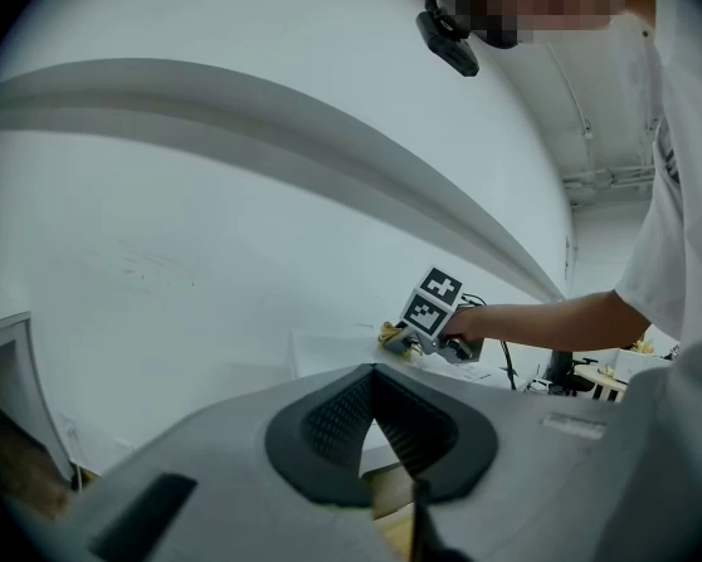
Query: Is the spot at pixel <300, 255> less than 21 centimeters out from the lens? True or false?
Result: False
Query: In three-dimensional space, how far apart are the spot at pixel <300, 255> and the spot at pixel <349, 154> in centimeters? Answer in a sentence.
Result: The real-world distance between the spot at pixel <300, 255> and the spot at pixel <349, 154> is approximately 35.0 centimeters.
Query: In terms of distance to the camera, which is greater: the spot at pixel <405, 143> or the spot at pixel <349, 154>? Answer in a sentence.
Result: Between the spot at pixel <405, 143> and the spot at pixel <349, 154>, the greater distance from the camera belongs to the spot at pixel <349, 154>.
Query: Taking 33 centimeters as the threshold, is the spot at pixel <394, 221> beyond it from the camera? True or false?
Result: True
